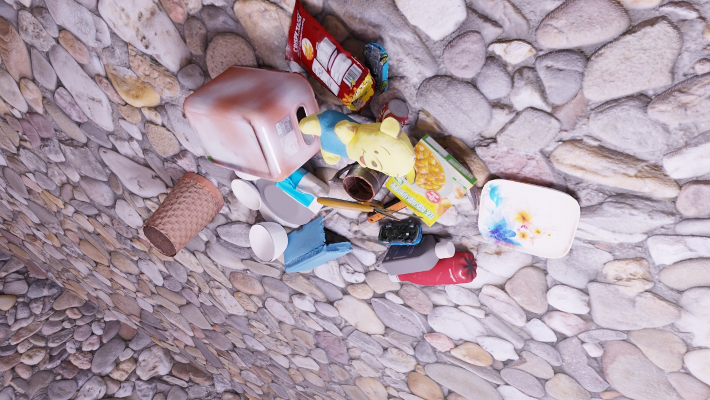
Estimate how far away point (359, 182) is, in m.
1.038
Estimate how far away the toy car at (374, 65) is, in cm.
92.5
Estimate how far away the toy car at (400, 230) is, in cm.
120.6
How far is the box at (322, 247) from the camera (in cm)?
142.2
